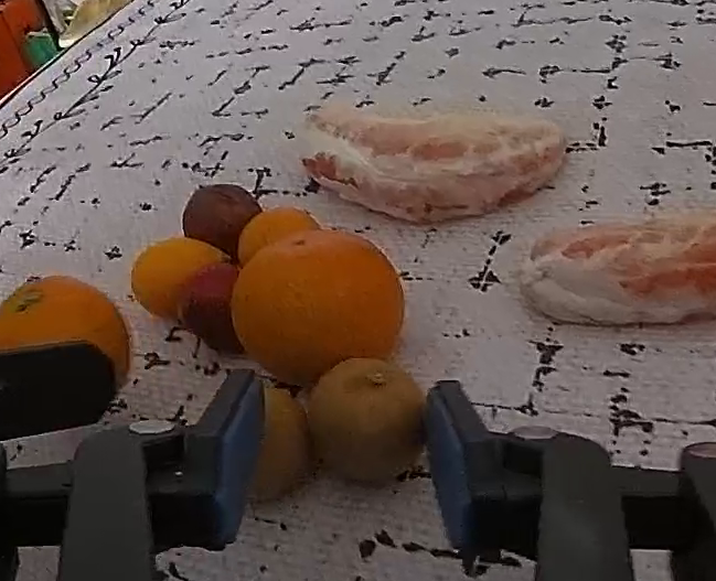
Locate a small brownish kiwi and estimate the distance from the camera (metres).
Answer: (x=365, y=420), 0.16 metres
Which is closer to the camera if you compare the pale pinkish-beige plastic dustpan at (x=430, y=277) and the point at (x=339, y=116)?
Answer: no pale pinkish-beige plastic dustpan in view
